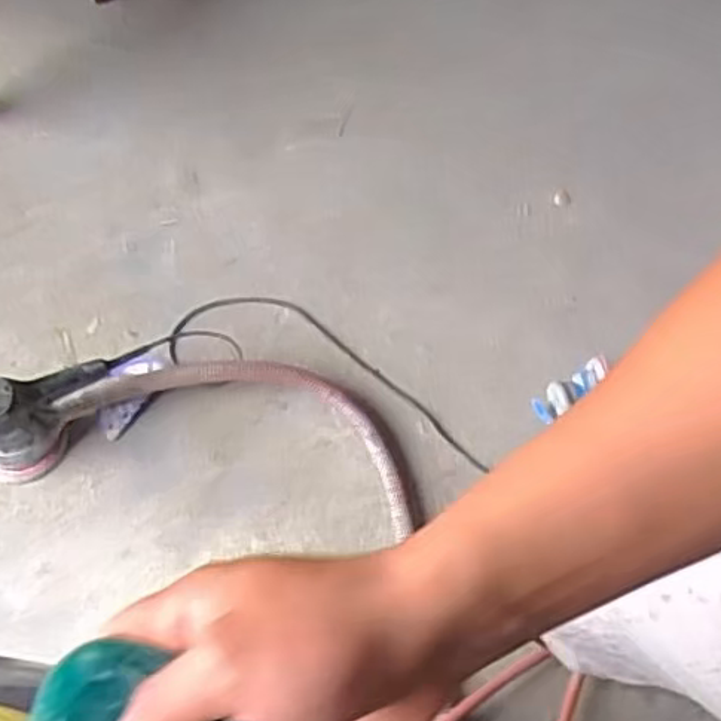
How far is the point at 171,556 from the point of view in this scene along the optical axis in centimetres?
123.8

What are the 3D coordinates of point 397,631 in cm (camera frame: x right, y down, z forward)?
(1.1, 8.4, 26.5)

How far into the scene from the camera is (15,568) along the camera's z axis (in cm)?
122.0

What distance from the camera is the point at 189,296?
1.429m

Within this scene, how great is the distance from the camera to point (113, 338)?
1.398 m

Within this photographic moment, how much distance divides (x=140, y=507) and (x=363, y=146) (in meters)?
0.801

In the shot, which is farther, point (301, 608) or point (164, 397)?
point (164, 397)

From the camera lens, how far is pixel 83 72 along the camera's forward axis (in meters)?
1.697

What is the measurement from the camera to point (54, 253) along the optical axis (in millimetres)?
1435

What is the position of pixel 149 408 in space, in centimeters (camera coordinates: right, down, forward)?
(-33.1, 7.5, 133.3)

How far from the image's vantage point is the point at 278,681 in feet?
0.839

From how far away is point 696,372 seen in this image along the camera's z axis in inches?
11.22

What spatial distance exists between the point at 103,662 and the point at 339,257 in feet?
3.968

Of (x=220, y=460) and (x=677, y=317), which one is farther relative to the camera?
(x=220, y=460)

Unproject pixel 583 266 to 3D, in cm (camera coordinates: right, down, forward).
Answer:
(38.8, -16.2, 150.2)

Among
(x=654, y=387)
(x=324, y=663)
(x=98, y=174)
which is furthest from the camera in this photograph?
(x=98, y=174)

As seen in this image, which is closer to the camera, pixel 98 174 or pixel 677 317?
pixel 677 317

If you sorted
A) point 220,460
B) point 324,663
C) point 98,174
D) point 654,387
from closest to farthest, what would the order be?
1. point 324,663
2. point 654,387
3. point 220,460
4. point 98,174

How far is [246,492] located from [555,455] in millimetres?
1038

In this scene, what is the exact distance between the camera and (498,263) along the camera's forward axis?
4.907 feet

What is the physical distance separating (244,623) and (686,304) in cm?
19.0

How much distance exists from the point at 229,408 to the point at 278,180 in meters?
0.452

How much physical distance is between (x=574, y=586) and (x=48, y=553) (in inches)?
43.53
